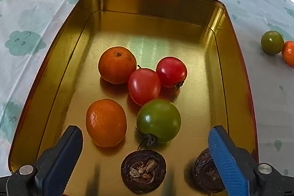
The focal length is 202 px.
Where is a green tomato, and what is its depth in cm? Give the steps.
Location: (158, 120)
Edge pixels: (153, 100), (162, 144)
Size in pixels = sqrt((162 - 153)^2 + (144 - 100)^2) = 45 px
Physical size: about 3.7 cm
Depth = focal length * physical size / size in pixels = 202 * 3.7 / 45 = 16.6 cm
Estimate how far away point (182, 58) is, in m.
0.238
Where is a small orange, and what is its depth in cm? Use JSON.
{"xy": [292, 54], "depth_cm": 23.7}
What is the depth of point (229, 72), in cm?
20.4
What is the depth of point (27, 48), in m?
0.222
